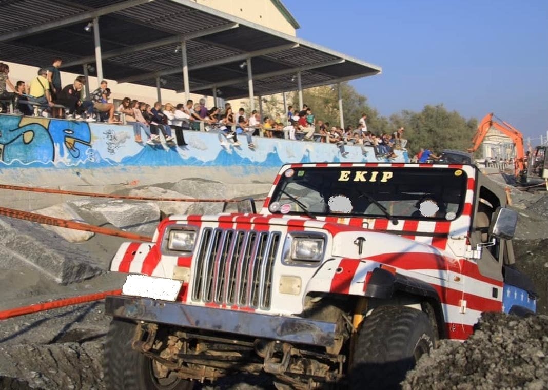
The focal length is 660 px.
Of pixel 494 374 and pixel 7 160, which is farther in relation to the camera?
pixel 7 160

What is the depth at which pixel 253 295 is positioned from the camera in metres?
4.23

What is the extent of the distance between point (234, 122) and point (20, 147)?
7.69 meters

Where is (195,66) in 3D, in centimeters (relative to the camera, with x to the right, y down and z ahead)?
(-291, -478, 2470)

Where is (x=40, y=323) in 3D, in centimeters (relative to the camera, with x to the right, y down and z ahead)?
(-239, 132, 682)

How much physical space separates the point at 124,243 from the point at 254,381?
1885 mm

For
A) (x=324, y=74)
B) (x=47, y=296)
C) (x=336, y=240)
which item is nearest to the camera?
(x=336, y=240)

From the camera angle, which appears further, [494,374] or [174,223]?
[174,223]

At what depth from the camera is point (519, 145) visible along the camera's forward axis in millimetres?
35594

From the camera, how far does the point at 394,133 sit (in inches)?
1168

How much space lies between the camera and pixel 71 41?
21.1 metres

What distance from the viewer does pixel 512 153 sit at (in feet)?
132

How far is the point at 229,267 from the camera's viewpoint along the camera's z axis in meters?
4.32

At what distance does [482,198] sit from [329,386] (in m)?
2.52

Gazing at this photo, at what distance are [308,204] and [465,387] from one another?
2830 millimetres

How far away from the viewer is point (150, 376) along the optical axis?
15.5 ft

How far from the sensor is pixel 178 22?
19.5 metres

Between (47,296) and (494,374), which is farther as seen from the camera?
(47,296)

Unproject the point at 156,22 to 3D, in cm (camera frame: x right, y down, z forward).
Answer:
(-338, -498, 1916)

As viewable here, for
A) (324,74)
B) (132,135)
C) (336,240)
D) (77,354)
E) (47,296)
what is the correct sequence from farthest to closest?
(324,74) > (132,135) > (47,296) > (77,354) > (336,240)

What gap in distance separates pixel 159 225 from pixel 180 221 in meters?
0.21

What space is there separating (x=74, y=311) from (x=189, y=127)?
35.9 feet

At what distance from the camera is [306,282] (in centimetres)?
410
